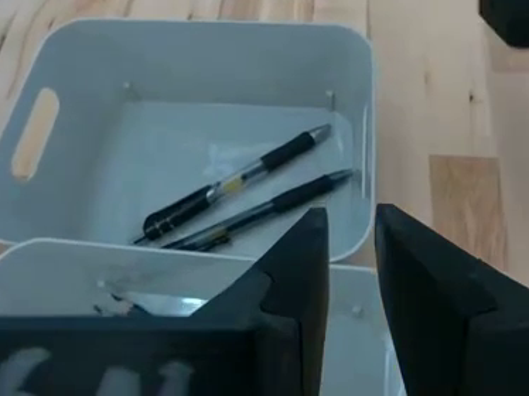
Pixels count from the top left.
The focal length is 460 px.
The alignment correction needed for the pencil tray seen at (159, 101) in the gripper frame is 12.0 centimetres left and 2.8 centimetres down.
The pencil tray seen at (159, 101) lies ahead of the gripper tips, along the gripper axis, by 23.0 centimetres.
